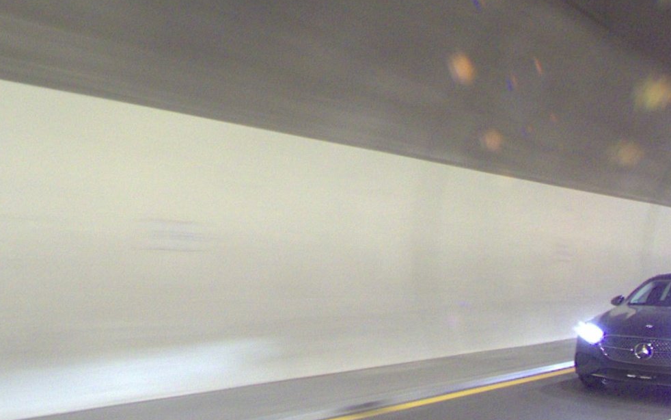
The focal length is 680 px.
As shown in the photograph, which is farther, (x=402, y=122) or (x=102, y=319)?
(x=402, y=122)

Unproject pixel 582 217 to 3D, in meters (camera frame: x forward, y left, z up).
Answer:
(15.52, -5.17, -0.20)

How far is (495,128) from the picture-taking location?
12.0m

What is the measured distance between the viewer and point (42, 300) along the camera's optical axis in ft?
20.0

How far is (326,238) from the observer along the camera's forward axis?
369 inches

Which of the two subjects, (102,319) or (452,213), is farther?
(452,213)

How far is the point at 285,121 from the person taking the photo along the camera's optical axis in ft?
27.9

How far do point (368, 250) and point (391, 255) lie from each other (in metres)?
0.51

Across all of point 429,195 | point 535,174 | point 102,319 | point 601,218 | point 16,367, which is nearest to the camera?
point 16,367

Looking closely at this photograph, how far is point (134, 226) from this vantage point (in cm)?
703

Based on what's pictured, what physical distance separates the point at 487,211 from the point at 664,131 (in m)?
6.49

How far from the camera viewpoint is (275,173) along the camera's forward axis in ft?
28.2

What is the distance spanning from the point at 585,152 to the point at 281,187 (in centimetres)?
831

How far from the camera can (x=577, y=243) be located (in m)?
15.3

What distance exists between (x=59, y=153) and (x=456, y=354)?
699cm

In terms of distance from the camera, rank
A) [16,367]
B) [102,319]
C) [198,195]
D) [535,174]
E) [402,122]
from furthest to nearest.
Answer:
[535,174] > [402,122] > [198,195] > [102,319] > [16,367]

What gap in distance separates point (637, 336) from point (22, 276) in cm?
686

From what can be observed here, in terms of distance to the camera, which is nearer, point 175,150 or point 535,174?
point 175,150

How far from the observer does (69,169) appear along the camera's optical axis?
254 inches

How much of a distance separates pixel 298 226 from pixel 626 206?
35.8ft

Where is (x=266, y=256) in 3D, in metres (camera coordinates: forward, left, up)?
(8.46, 0.86, -0.55)

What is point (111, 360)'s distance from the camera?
649cm

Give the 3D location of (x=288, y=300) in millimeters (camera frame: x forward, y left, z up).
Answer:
(8608, 608, -1108)
